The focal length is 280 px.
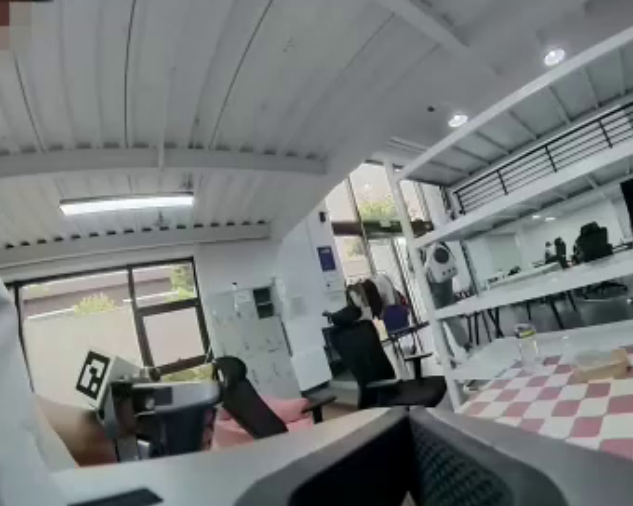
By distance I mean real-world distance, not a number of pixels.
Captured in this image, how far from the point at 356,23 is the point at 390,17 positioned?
21.8 cm

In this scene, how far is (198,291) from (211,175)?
1872mm

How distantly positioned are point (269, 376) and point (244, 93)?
3.20 meters

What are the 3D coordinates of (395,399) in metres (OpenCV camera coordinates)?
(0.467, 0.948, 1.625)

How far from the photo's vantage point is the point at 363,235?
5.60 metres

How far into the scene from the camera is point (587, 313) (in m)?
2.30

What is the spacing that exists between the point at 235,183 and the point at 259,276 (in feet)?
5.17

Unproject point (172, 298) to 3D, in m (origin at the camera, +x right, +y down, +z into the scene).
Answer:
(-2.083, 0.613, 4.054)

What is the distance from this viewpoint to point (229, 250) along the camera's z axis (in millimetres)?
4363

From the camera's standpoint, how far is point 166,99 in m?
1.91

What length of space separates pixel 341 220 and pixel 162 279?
3.16m

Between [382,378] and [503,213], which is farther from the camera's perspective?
[382,378]

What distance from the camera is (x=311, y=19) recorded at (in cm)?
150.9

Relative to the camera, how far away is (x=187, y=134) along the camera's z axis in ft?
7.72

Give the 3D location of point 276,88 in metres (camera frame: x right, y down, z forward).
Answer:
(-0.354, -1.233, 2.061)

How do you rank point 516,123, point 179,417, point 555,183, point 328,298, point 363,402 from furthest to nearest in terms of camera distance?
point 328,298
point 363,402
point 516,123
point 555,183
point 179,417

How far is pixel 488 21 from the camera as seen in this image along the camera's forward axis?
4.528ft

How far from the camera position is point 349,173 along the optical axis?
307.9cm

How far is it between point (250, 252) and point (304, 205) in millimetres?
1227

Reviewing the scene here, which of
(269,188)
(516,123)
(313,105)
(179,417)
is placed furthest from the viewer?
(269,188)

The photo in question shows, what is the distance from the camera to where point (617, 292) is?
2371mm

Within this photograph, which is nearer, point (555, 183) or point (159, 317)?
point (555, 183)
